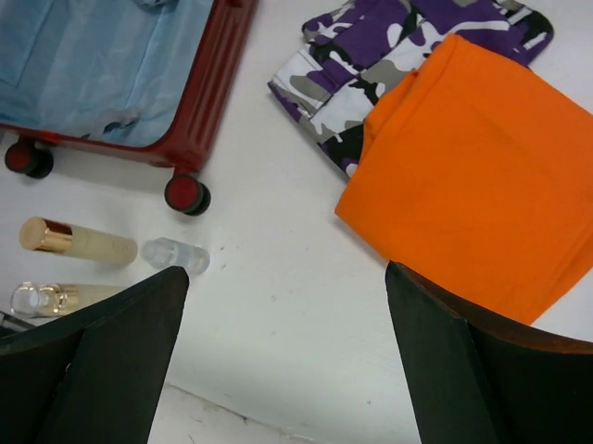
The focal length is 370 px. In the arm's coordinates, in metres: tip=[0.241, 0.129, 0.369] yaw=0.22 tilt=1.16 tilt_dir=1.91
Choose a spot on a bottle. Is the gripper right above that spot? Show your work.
Bottle: at (42, 235)
Going straight down, the gripper lands at: (363, 308)
Error right in the picture ≈ -0.352 m
Error up in the picture ≈ 0.081 m
Picture right, in the arm's axes = (cos(yaw), sin(yaw)) = (cos(0.22), sin(0.22)) = (0.976, 0.218)
Picture up, in the arm's axes = (-sin(yaw), cos(yaw)) = (-0.218, 0.976)
Move = error right × picture right + error up × picture up = -0.352 × (0.976, 0.218) + 0.081 × (-0.218, 0.976) = (-0.361, 0.002) m
New position = tip + move = (0.241, 0.129) + (-0.361, 0.002) = (-0.120, 0.131) m
Distance to move = √((-0.361)² + 0.002²) = 0.361 m
Lined up (within 0.02 m)? 0.361 ≥ 0.02, so no
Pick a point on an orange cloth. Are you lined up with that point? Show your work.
Orange cloth: at (468, 191)
Going straight down, the gripper lands at: (363, 308)
Error right in the picture ≈ 0.133 m
Error up in the picture ≈ 0.127 m
Picture right, in the arm's axes = (cos(yaw), sin(yaw)) = (cos(0.22), sin(0.22)) = (0.976, 0.218)
Picture up, in the arm's axes = (-sin(yaw), cos(yaw)) = (-0.218, 0.976)
Move = error right × picture right + error up × picture up = 0.133 × (0.976, 0.218) + 0.127 × (-0.218, 0.976) = (0.102, 0.153) m
New position = tip + move = (0.241, 0.129) + (0.102, 0.153) = (0.343, 0.282) m
Distance to move = √(0.102² + 0.153²) = 0.184 m
Lined up (within 0.02 m)? 0.184 ≥ 0.02, so no
